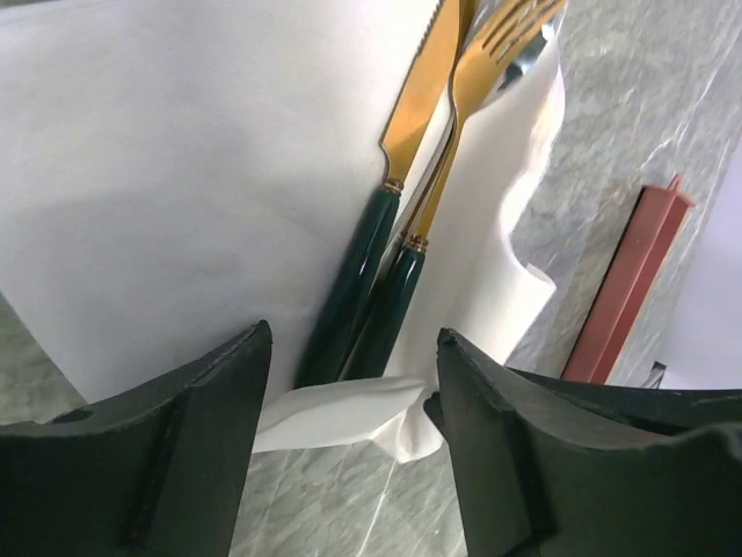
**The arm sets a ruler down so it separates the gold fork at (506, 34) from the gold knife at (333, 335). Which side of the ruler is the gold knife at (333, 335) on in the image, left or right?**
Left.

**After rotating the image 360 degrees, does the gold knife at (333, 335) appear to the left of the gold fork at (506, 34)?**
Yes.

